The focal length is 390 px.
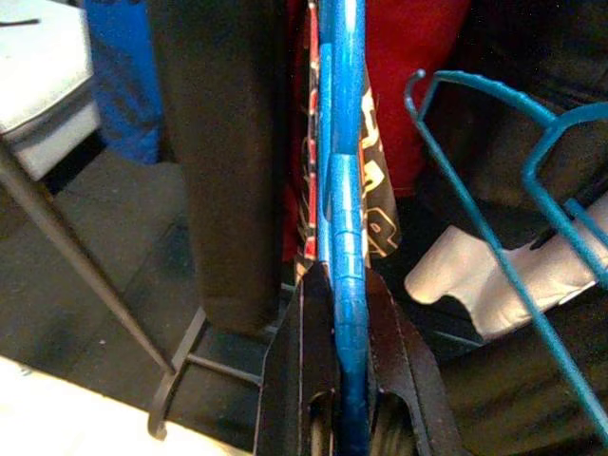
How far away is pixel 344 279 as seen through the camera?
7.6cm

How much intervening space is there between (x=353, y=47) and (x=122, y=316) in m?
0.509

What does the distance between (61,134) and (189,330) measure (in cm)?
62.6

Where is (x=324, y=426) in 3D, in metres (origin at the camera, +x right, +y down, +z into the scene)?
(0.003, 0.034, 0.064)

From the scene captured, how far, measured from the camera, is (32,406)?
2.750 ft

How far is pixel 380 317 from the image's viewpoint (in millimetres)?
80

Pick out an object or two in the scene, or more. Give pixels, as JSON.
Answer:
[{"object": "blue hanger", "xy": [341, 189]}]

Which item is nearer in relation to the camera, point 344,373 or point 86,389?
point 344,373

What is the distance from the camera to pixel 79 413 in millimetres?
833

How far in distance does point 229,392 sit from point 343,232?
2.949ft

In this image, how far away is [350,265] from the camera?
0.077 m

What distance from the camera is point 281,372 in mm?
70

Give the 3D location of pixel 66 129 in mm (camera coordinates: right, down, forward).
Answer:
(-625, -247, 1010)

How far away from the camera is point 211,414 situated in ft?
2.772

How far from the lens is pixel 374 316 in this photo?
0.080 metres

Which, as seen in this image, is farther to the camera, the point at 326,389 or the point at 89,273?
the point at 89,273

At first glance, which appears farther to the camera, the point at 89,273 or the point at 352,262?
the point at 89,273
